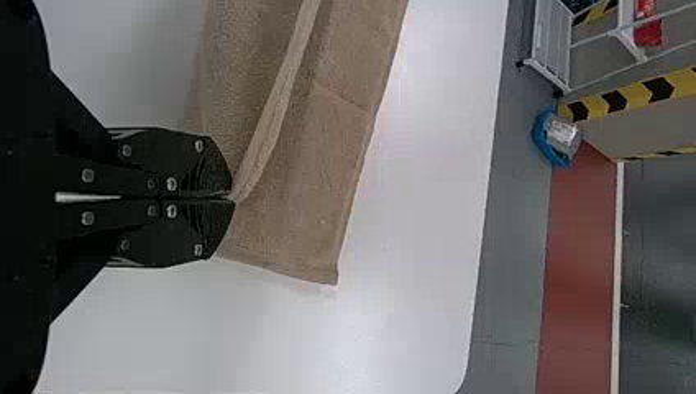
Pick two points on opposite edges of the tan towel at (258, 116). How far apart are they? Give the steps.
Real size ≈ 17.5 cm
Edge pixels: (190, 100), (366, 142)
Size in pixels = √((366 − 190)² + (142 − 100)²) = 181 px
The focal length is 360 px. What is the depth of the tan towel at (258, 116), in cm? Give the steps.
Depth = focal length × real size ÷ size in pixels = 360 × 17.5 ÷ 181 = 34.8 cm
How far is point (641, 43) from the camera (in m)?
1.716
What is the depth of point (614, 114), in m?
2.001
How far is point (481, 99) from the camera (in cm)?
50.9
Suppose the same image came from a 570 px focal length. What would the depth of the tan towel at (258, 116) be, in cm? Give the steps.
Depth = focal length × real size ÷ size in pixels = 570 × 17.5 ÷ 181 = 55.1 cm
